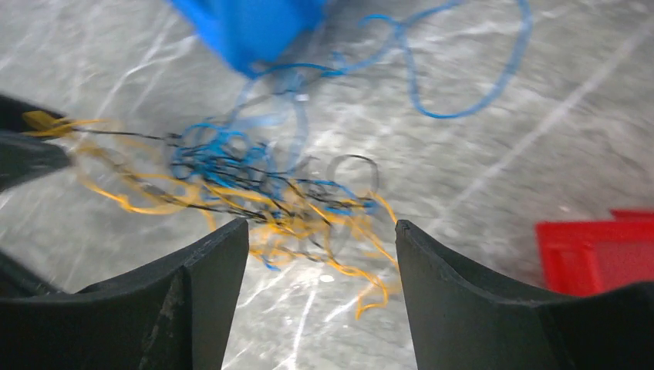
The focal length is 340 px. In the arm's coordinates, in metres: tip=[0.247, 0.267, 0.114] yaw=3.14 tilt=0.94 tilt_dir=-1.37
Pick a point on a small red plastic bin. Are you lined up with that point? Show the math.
Small red plastic bin: at (595, 253)
Going straight down, the gripper lands at: (363, 214)
Error right in the picture ~ 0.151 m
Error up in the picture ~ -0.024 m
Picture right, in the arm's axes = (cos(yaw), sin(yaw)) = (cos(3.14), sin(3.14)) = (-1.000, 0.002)
Picture up, in the arm's axes = (-sin(yaw), cos(yaw)) = (-0.002, -1.000)
Move = error right * picture right + error up * picture up = 0.151 * (-1.000, 0.002) + (-0.024) * (-0.002, -1.000) = (-0.151, 0.024) m
Target = tip + move = (0.247, 0.267) + (-0.151, 0.024) = (0.096, 0.291) m
Length of the move = sqrt((-0.151)**2 + 0.024**2) = 0.153 m
Lined up (within 0.02 m)? 0.153 >= 0.02, so no
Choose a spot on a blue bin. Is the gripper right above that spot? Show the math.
Blue bin: at (248, 28)
Going straight down, the gripper lands at: (363, 214)
Error right in the picture ~ -0.060 m
Error up in the picture ~ 0.118 m
Picture right, in the arm's axes = (cos(yaw), sin(yaw)) = (cos(3.14), sin(3.14)) = (-1.000, 0.002)
Picture up, in the arm's axes = (-sin(yaw), cos(yaw)) = (-0.002, -1.000)
Move = error right * picture right + error up * picture up = -0.060 * (-1.000, 0.002) + 0.118 * (-0.002, -1.000) = (0.060, -0.118) m
Target = tip + move = (0.247, 0.267) + (0.060, -0.118) = (0.307, 0.149) m
Length of the move = sqrt(0.060**2 + (-0.118)**2) = 0.132 m
Lined up (within 0.02 m)? 0.132 >= 0.02, so no
